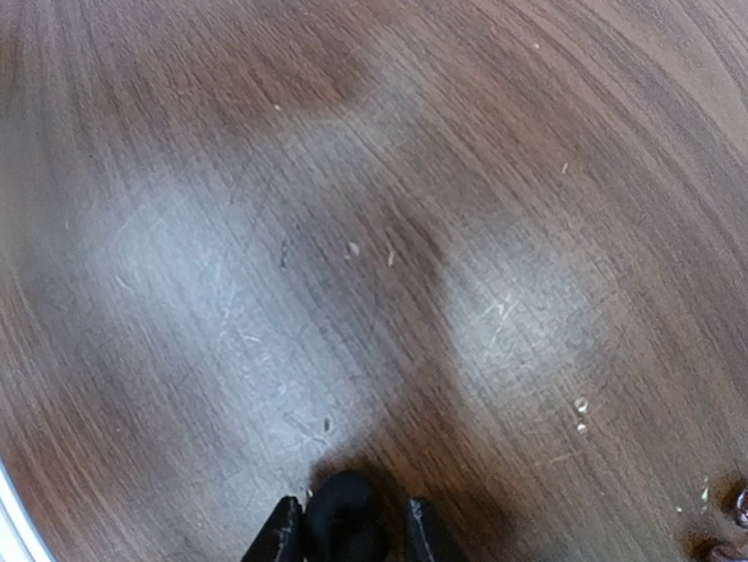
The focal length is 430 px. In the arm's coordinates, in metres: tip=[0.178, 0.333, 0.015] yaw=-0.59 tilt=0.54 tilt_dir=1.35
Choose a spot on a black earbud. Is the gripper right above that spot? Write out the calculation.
Black earbud: at (344, 528)
Where the gripper would land: (352, 519)
Offset right in the image ≈ -0.002 m
Offset up in the image ≈ -0.001 m
Image right, in the arm's axes = (cos(yaw), sin(yaw)) = (cos(-0.59), sin(-0.59)) = (0.831, -0.556)
Image up, in the arm's axes = (-sin(yaw), cos(yaw)) = (0.556, 0.831)
Move = offset right × image right + offset up × image up = -0.002 × (0.831, -0.556) + (-0.001) × (0.556, 0.831) = (-0.002, 0.000) m
Target = tip + move = (0.178, 0.333) + (-0.002, 0.000) = (0.176, 0.333) m
Distance to move = √((-0.002)² + 0.000²) = 0.002 m
Lined up (within 0.02 m)? 0.002 < 0.02, so yes
